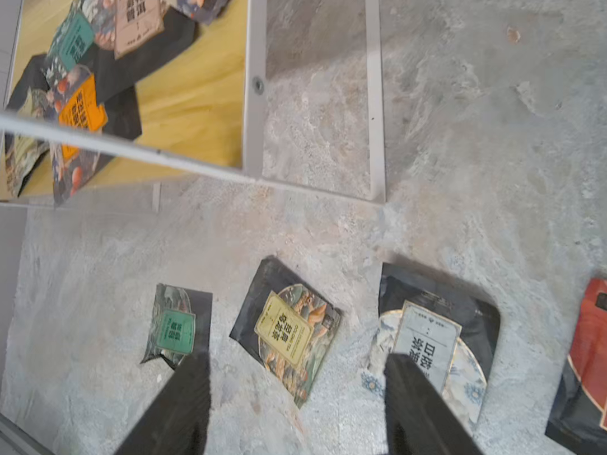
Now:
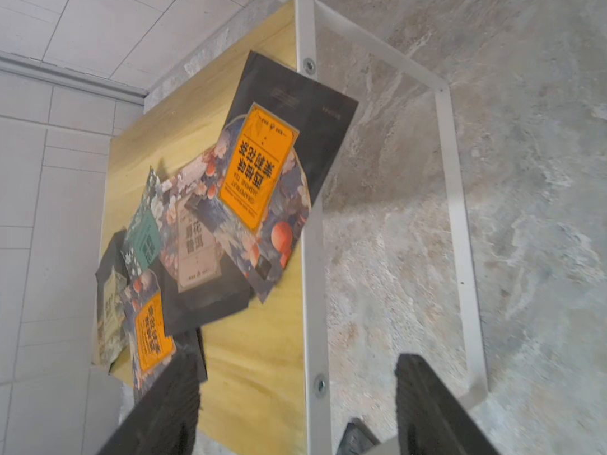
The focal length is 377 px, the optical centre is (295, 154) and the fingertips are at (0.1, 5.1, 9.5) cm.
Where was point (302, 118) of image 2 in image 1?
out of view
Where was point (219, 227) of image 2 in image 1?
out of view
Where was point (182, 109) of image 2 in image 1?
out of view
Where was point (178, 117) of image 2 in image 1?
out of view
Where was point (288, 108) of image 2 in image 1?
out of view
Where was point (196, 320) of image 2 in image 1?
[132, 77]
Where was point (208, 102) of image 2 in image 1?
out of view
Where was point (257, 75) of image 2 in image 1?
out of view
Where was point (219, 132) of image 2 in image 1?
out of view
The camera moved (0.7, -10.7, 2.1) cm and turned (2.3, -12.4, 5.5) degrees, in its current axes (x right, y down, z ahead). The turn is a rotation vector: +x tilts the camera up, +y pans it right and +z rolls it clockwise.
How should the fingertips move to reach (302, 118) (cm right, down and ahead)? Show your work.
Same point in image 1: out of view, so can't triangulate
Estimated depth ≈ 16.7 cm
Right of the camera = (x − centre x) × depth / focal length = (302 − 295) × 16.7 / 377 = 0.3 cm
Down from the camera = (y − centre y) × depth / focal length = (118 − 154) × 16.7 / 377 = -1.6 cm
From the fingertips = (right, down, depth) − fingertips = (0.3, -1.6, 16.7) − (0.1, 5.1, 9.5) = (0.2, -6.7, 7.2) cm
Between the fingers? no
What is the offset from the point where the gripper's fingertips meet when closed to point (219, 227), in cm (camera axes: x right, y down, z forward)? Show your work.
Same point in image 1: out of view, so can't triangulate
Estimated depth ≈ 20.4 cm
Right of the camera ≈ -4.1 cm
Down from the camera ≈ 3.7 cm
From the fingertips = (right, down, depth) − fingertips = (-4.1, 3.7, 20.4) − (0.1, 5.1, 9.5) = (-4.2, -1.4, 10.9) cm
Between the fingers? no
